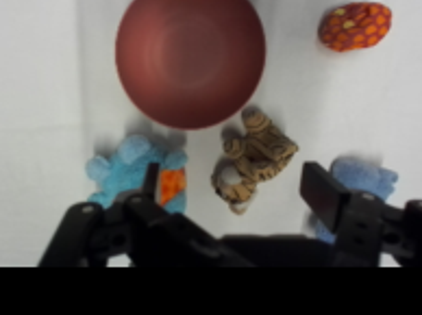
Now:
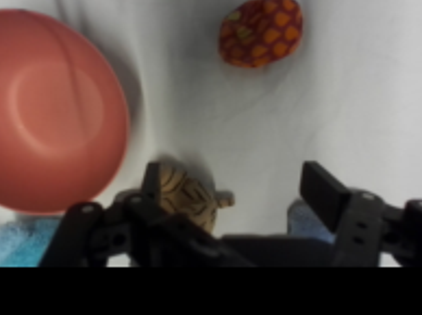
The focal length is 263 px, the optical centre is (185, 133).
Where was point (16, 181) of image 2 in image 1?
[153, 103]
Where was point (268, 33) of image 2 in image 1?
[369, 28]
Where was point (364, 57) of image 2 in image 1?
[412, 59]
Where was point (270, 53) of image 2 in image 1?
[365, 42]
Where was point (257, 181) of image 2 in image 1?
[317, 136]
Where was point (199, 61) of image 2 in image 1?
[301, 40]
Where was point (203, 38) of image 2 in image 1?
[308, 23]
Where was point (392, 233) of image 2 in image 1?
on the gripper
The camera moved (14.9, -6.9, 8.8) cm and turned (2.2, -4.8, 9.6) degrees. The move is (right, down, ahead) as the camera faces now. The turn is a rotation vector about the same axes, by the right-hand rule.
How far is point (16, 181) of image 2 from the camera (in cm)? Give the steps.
Same point in image 1: (153, 103)
Lens distortion: small
Without the rotation = (153, 103) rotated by (-2.2, 4.8, -9.6) degrees = (171, 117)
Parallax in x = 171 − 16 = 155 px
Pixels from centre = 171 − 185 = -14 px
Depth = (focal length × move right − pixels from centre × move ahead) ÷ parallax = (263 × 14.9 − (-14) × 8.8) ÷ 155 = (3918.7 − (-123.2)) ÷ 155 = 4041.9 ÷ 155 = 26.1 cm
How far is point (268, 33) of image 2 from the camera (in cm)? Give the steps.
Same point in image 1: (369, 28)
Lens distortion: small
Without the rotation = (369, 28) rotated by (-2.2, 4.8, -9.6) degrees = (379, 1)
Parallax in x = 379 − 268 = 111 px
Pixels from centre = 379 − 185 = 194 px
Depth = (focal length × move right − pixels from centre × move ahead) ÷ parallax = (263 × 14.9 − 194 × 8.8) ÷ 111 = (3918.7 − 1707.2) ÷ 111 = 2211.5 ÷ 111 = 19.9 cm
